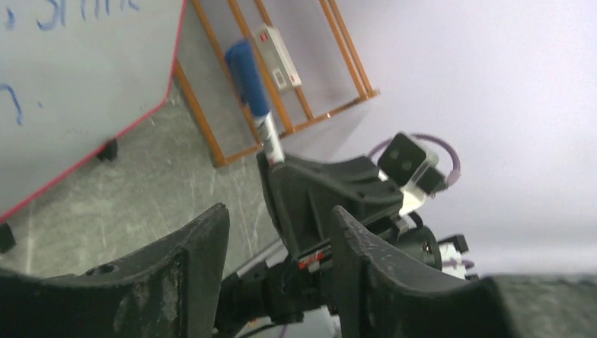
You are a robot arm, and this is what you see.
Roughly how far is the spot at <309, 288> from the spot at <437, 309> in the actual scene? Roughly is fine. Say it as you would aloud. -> seventeen inches
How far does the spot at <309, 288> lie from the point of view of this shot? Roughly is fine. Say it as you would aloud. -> eighteen inches
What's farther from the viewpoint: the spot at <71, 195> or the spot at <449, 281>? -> the spot at <71, 195>
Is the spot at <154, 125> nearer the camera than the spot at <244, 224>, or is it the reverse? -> the spot at <154, 125>
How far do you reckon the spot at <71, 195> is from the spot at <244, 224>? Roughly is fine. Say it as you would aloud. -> twelve inches
